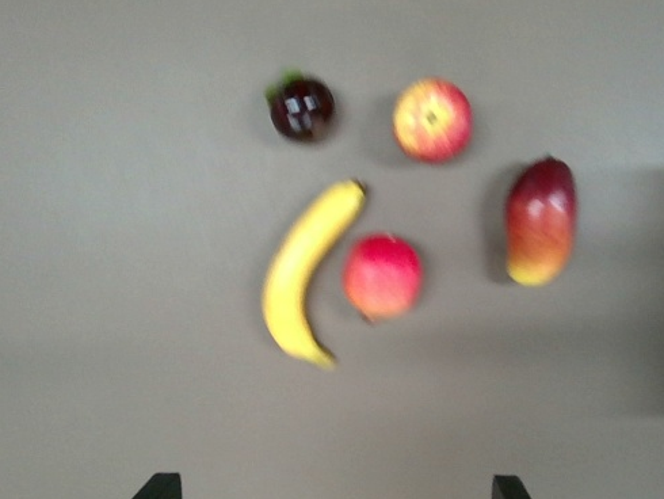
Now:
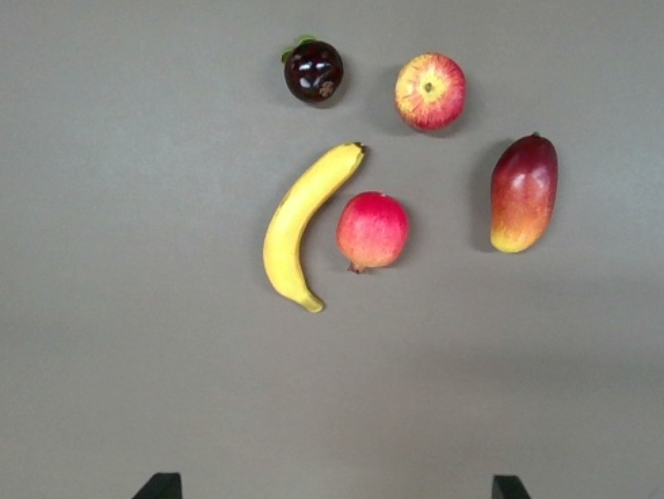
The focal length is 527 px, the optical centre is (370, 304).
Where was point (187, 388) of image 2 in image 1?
[192, 460]
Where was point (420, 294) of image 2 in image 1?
[438, 337]
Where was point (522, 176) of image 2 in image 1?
[539, 204]
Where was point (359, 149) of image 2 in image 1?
[360, 190]
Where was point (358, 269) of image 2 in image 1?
[370, 319]
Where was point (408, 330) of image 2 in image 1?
[428, 375]
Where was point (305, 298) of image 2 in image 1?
[315, 355]
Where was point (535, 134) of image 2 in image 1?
[549, 157]
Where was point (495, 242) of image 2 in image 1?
[514, 274]
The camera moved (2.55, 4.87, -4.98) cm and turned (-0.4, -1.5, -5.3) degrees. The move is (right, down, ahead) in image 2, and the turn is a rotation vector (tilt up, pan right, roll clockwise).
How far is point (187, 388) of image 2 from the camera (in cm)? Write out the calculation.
Match in image 1: (192, 460)
Lens distortion: small
Corrected for the turn = (192, 460) rotated by (0.4, 1.5, 5.3) degrees = (194, 438)
Parallax in y = 438 − 388 = 50 px
Pixels from centre = 438 − 304 = 134 px
Depth = (focal length × move down − pixels from centre × move ahead) ÷ parallax = (527 × 4.87 − 134 × (-4.98)) ÷ 50 = (2566.49 − (-667.32)) ÷ 50 = 3233.81 ÷ 50 = 64.7 cm
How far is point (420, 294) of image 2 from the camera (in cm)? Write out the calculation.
Match in image 1: (438, 337)
Lens distortion: small
Corrected for the turn = (438, 337) rotated by (0.4, 1.5, 5.3) degrees = (449, 340)
Parallax in y = 340 − 294 = 46 px
Pixels from centre = 340 − 304 = 36 px
Depth = (focal length × move down − pixels from centre × move ahead) ÷ parallax = (527 × 4.87 − 36 × (-4.98)) ÷ 46 = (2566.49 − (-179.28)) ÷ 46 = 2745.77 ÷ 46 = 59.7 cm
